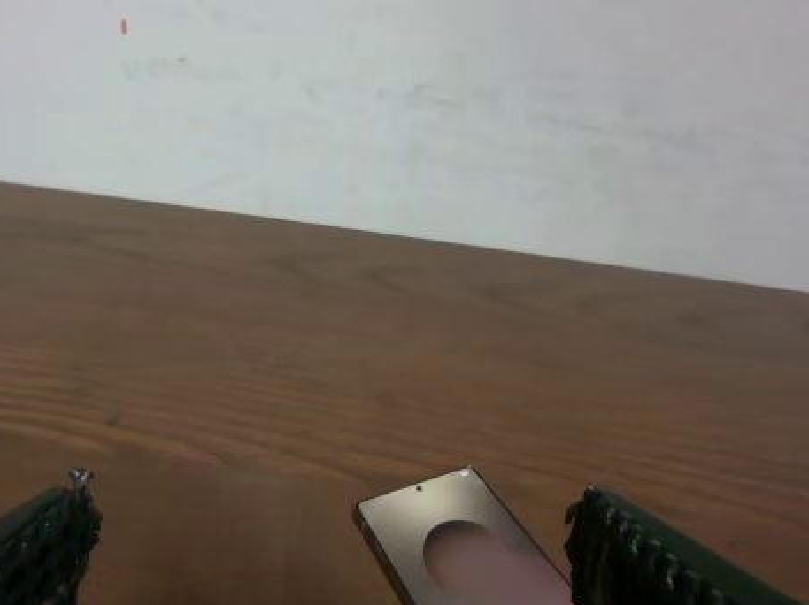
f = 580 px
[INFO] three-part end effector move to the phone at (473,565) (inches; use signs: + is right and up and forward): [2.7, -6.1, 4.9]
